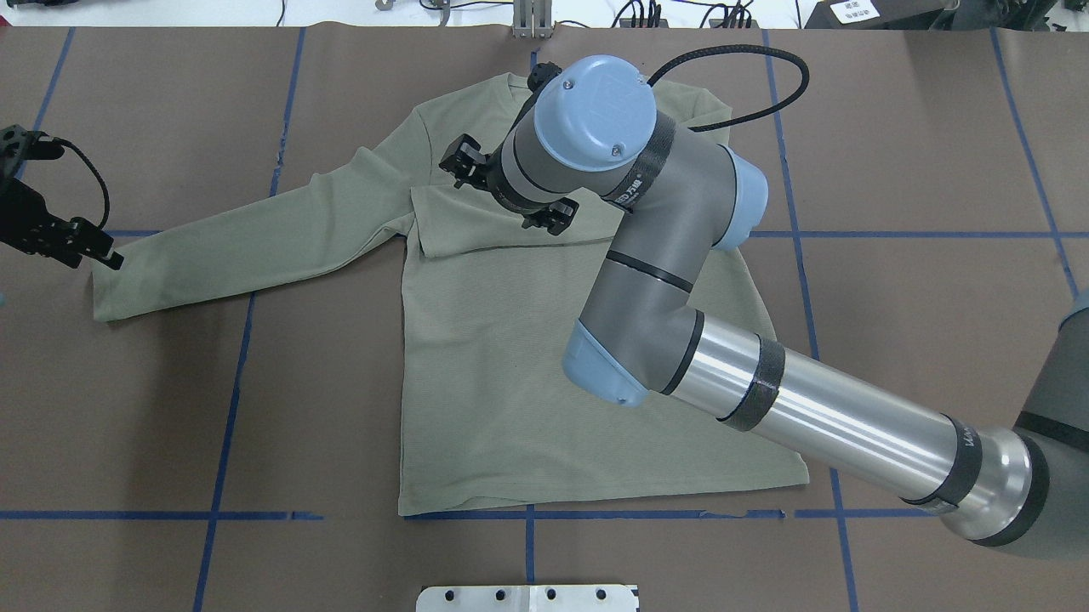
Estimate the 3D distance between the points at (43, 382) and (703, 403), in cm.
87.2
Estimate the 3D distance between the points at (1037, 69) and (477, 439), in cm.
113.0
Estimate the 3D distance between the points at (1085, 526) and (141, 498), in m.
0.969
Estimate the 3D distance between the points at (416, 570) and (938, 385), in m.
0.741
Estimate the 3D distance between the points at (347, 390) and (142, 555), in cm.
30.7
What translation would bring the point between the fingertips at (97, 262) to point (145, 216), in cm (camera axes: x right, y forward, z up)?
3.2, 5.3, 7.3
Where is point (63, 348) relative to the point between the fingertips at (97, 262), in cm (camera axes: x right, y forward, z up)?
-3.2, -1.9, -12.0
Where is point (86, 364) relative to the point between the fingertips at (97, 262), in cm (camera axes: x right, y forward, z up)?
0.3, -2.4, -14.2
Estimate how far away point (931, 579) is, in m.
0.736
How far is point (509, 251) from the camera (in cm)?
88.6
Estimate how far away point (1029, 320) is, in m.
0.858
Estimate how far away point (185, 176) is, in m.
0.930
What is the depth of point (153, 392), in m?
0.804
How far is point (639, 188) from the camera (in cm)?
44.6
